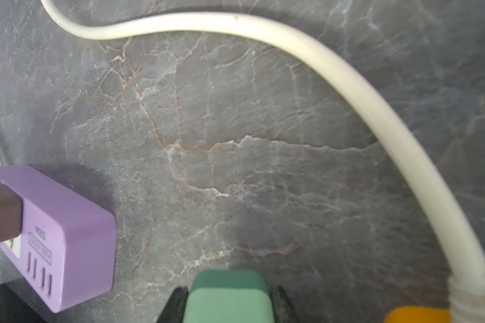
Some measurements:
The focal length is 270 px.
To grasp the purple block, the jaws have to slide left.
